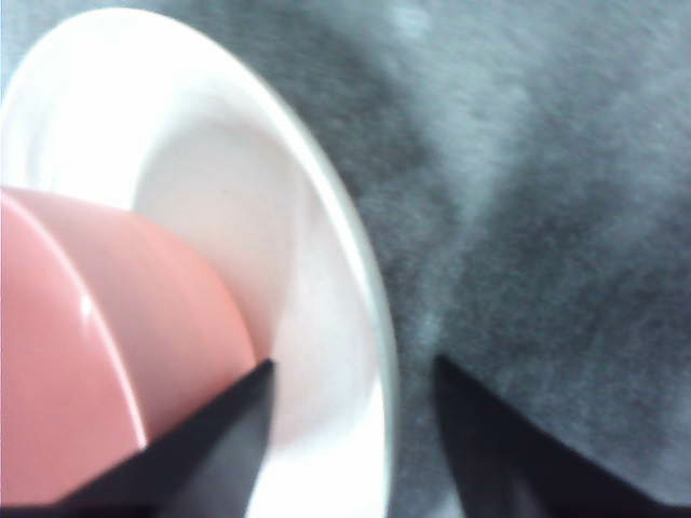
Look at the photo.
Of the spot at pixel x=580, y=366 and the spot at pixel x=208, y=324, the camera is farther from the spot at pixel x=208, y=324.
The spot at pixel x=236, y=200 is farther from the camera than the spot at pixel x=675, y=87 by 0.052 metres.
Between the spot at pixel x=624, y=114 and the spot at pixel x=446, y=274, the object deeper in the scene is the spot at pixel x=446, y=274.
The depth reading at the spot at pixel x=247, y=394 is 0.101 metres.
